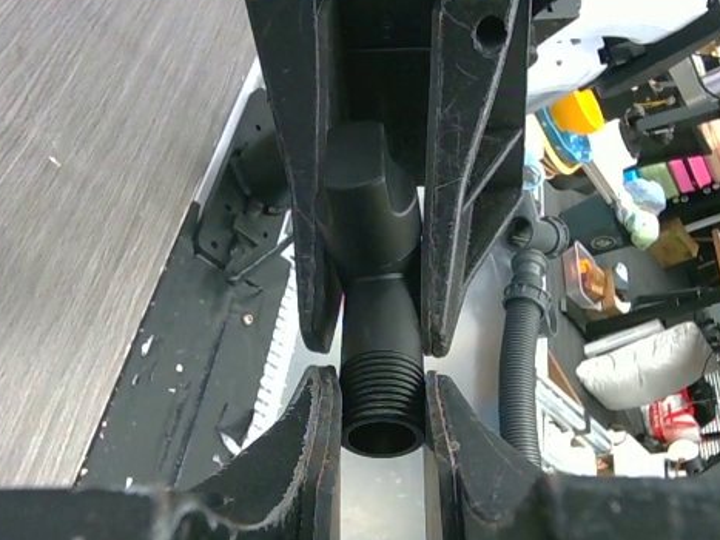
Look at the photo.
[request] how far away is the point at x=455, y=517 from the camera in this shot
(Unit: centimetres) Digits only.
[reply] 7.2
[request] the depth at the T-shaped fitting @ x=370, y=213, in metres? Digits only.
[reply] 0.143
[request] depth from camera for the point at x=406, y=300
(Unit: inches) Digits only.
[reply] 6.0
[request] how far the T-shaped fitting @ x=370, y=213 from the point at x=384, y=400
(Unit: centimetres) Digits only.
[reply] 4.3
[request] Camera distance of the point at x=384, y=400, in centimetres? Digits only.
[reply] 13.0
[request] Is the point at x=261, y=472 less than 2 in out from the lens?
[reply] no
